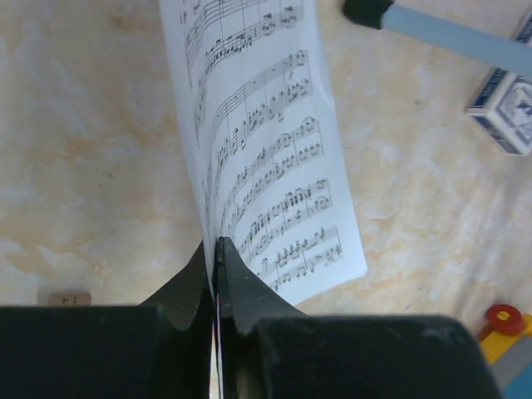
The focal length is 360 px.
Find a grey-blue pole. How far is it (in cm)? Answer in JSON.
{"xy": [508, 54], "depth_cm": 17.8}
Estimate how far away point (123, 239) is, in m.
0.22
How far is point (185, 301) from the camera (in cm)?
8.3
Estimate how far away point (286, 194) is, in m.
0.25
